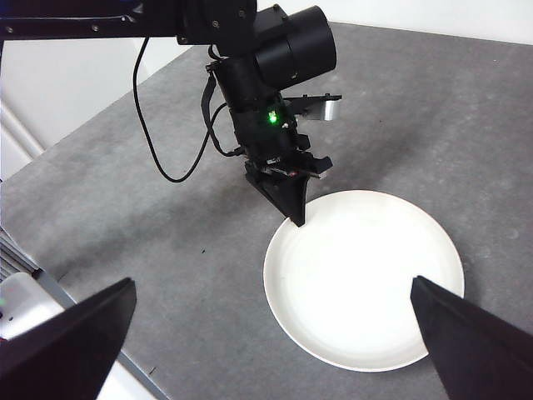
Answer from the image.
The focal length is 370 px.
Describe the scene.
A black robot arm with a small green light reaches over a grey surface, its tip at the rim of a round white plate. Dark gripper fingers show at the lower left and lower right edges of the photo. Part of a white and grey object is visible at the left edge.
Would you say the white plate seen at [366, 279] is left or right of the gripper?
Easy: right.
How far does the hand have to reach forward to get level with the white plate seen at [366, 279]? Give it in centimetres.
Around 26.3 centimeters to go.
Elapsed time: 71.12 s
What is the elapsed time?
The elapsed time is 71.12 s.
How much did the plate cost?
The photo can't show what the plate cost, so I can't tell.
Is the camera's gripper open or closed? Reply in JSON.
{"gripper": "open"}
